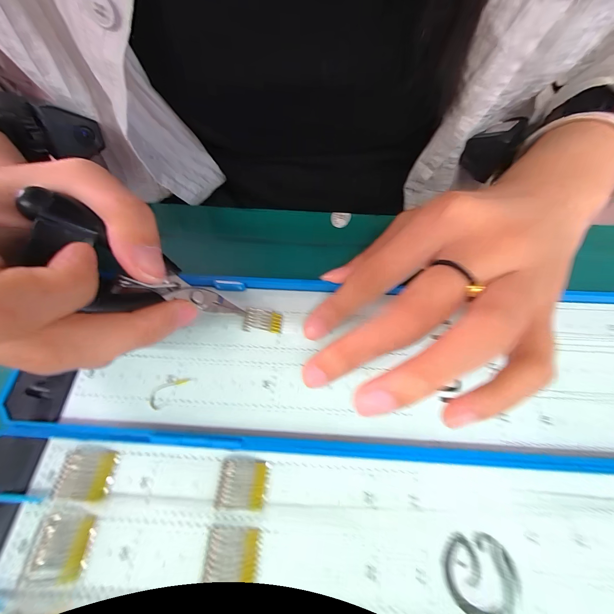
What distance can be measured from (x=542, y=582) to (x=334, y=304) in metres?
0.143

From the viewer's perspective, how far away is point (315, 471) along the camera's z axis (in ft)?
0.432

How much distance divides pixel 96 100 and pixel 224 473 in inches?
9.68

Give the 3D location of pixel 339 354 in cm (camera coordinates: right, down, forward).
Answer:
(1.3, 2.0, 11.6)

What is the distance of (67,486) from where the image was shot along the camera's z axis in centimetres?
12.4

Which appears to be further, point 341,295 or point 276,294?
point 276,294

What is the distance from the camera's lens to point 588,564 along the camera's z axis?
0.383ft

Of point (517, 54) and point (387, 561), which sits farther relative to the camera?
point (517, 54)

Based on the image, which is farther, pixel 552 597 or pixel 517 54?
pixel 517 54

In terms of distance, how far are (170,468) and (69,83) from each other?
9.21 inches

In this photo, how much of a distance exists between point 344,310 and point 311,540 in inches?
4.05

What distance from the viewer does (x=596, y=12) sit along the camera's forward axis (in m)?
0.142

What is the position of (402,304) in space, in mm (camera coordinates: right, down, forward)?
(35, -1, 104)

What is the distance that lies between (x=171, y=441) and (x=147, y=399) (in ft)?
0.094

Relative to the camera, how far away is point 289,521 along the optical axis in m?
0.124

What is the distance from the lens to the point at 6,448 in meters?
0.131

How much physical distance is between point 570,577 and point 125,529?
185 millimetres

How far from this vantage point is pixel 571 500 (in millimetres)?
126

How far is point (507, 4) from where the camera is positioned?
0.135 metres

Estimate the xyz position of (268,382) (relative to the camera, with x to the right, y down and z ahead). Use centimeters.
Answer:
(-2.0, 3.9, 14.9)

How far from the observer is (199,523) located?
0.406 feet
